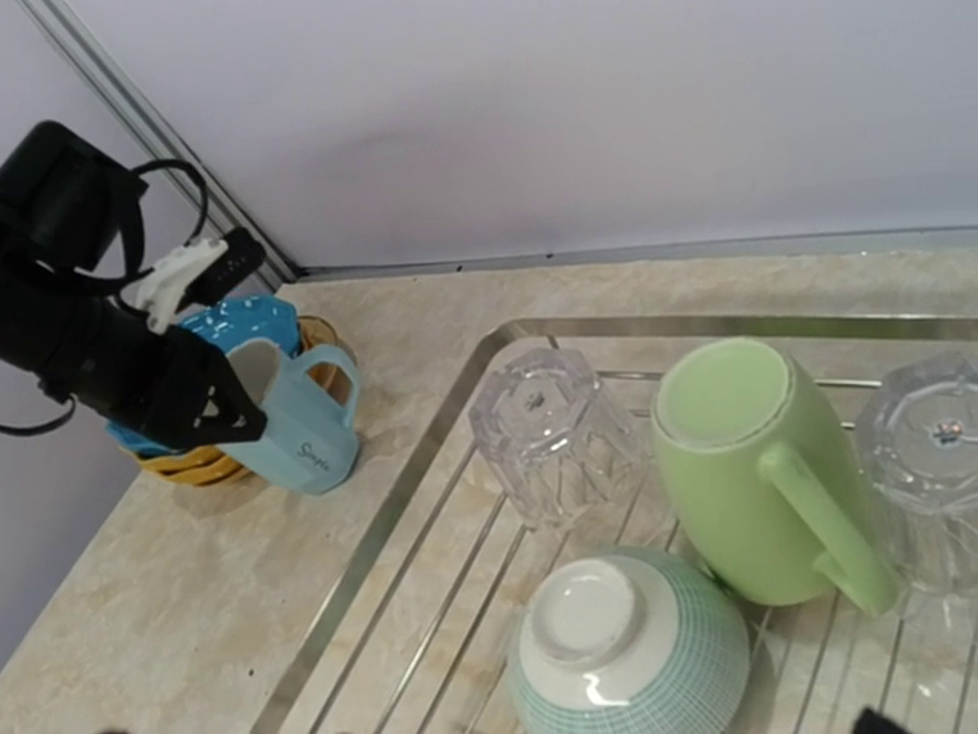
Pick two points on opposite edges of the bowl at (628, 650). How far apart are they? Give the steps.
Physical size ~ 9.9 cm
Edge pixels: (515, 639), (748, 639)
Apparent size = 748 - 515 = 233 px
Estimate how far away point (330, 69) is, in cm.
63.2
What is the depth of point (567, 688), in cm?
29.6
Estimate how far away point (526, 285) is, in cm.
64.1
